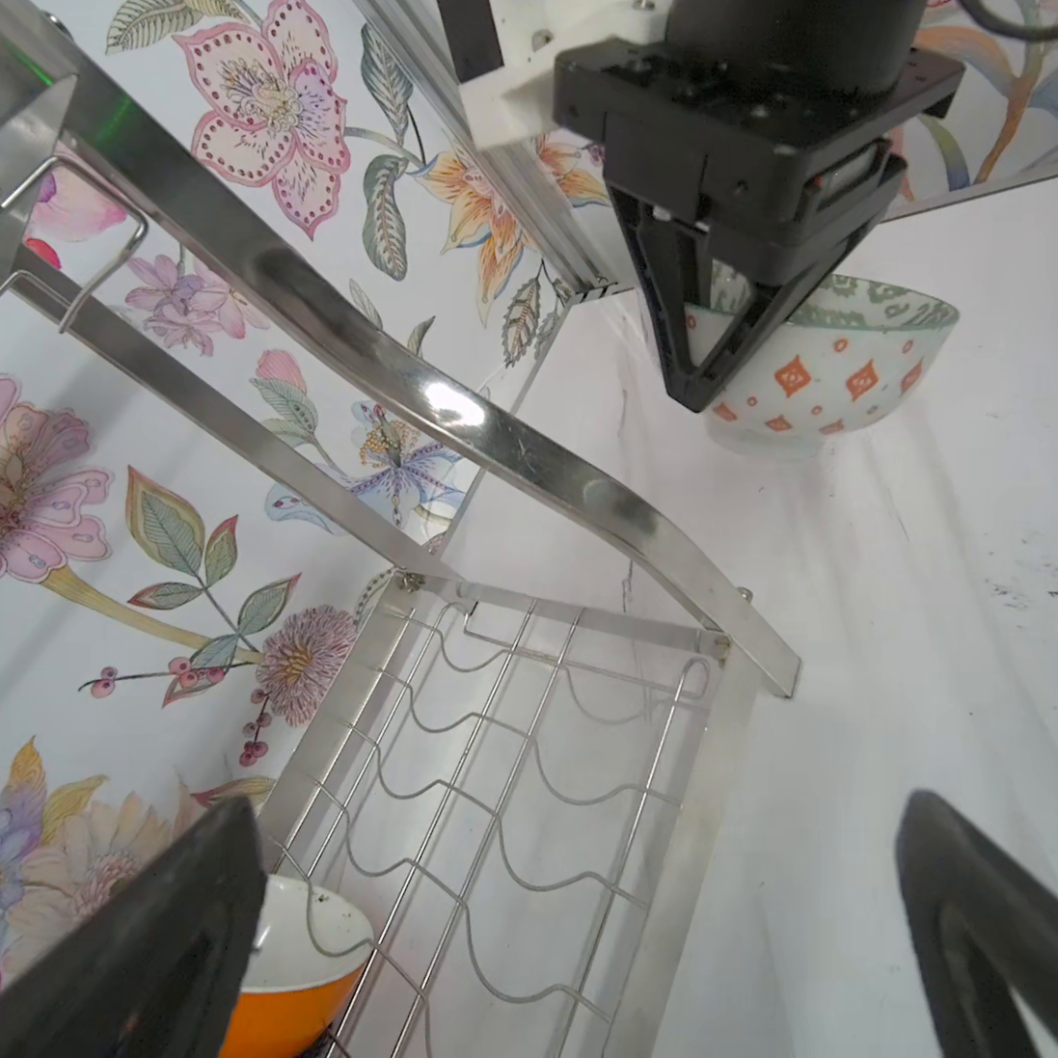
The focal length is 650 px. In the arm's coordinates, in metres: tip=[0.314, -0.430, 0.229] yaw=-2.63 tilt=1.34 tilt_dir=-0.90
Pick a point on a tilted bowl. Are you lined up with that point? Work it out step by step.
Tilted bowl: pixel (836, 370)
Spot straight below the gripper: (955, 1044)
Gap right in the picture ≈ 0.056 m, ignoring height (the point only appears left of the landing spot because of the viewpoint)
Gap up in the picture ≈ 0.124 m
Picture right, in the arm's axes = (cos(yaw), sin(yaw)) = (cos(-2.63), sin(-2.63)) = (-0.872, -0.490)
Picture up, in the arm's axes = (-sin(yaw), cos(yaw)) = (0.490, -0.872)
Move = gap right × picture right + gap up × picture up = 0.056 × (-0.872, -0.490) + 0.124 × (0.490, -0.872) = (0.012, -0.136) m
Goal = tip + move = (0.314, -0.430) + (0.012, -0.136) = (0.326, -0.566) m
Distance to move = √(0.012² + (-0.136)²) = 0.137 m
Lined up (within 0.02 m)? 0.137 ≥ 0.02, so no
